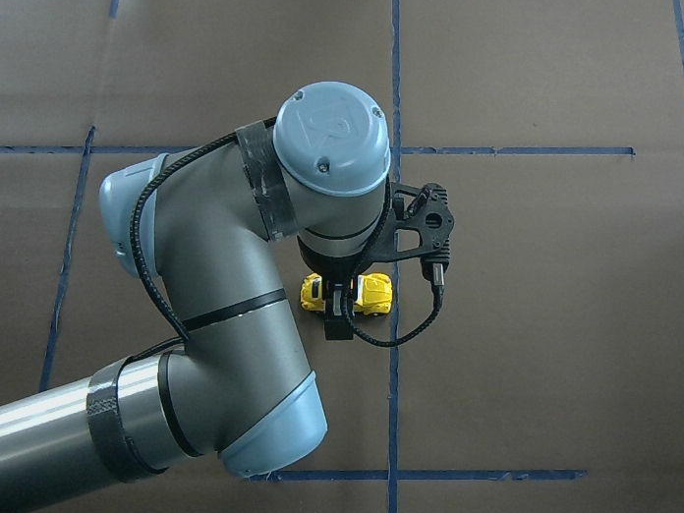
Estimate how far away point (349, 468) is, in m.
0.759
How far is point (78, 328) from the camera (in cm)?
81.3
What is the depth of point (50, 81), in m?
0.933
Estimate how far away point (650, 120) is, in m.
0.923
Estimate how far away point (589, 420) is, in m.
0.784
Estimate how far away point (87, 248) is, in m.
0.851
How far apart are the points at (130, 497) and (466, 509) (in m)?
0.364
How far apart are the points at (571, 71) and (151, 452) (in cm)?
72.8
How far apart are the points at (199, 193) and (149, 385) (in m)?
0.129
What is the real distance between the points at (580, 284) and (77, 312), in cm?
60.5
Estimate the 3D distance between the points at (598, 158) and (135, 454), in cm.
66.6
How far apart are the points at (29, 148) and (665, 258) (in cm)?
82.5
